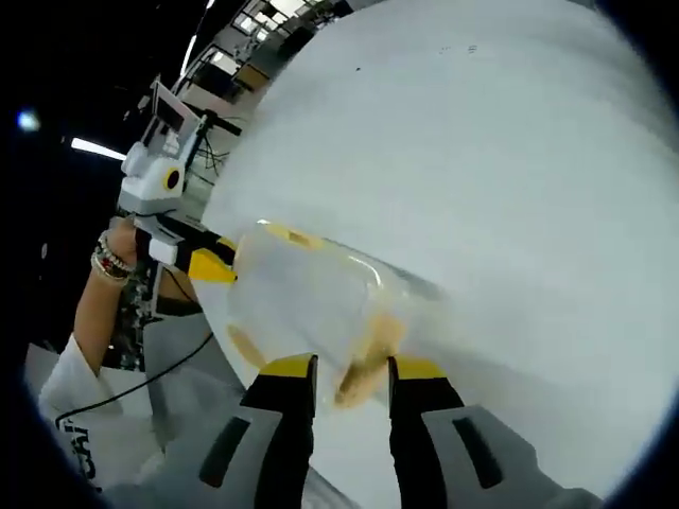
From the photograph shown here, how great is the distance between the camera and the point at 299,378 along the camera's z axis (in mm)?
80

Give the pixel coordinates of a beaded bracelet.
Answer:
(101, 258)

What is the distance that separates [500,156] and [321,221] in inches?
7.98

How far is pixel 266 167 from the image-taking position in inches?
15.57

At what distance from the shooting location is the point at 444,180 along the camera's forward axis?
0.588ft

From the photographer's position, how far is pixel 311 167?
0.302m

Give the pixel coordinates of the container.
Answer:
(308,308)

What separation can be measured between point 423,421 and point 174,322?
52.6 centimetres

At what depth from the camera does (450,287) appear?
0.522ft

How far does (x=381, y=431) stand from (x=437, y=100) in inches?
13.77

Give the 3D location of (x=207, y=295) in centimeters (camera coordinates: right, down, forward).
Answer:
(-33.1, 8.8, 45.3)

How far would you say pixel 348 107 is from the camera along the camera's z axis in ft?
0.947

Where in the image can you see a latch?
(366, 366)

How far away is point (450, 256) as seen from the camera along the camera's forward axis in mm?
164

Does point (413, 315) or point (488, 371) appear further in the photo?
point (413, 315)

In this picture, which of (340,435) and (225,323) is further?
(225,323)

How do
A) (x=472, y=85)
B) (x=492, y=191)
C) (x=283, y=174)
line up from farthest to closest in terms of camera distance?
(x=283, y=174)
(x=472, y=85)
(x=492, y=191)

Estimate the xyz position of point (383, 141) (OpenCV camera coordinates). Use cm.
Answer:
(4.1, -13.3, 23.1)

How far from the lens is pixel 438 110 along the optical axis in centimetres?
19.4

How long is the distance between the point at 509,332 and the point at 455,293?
2.10 inches
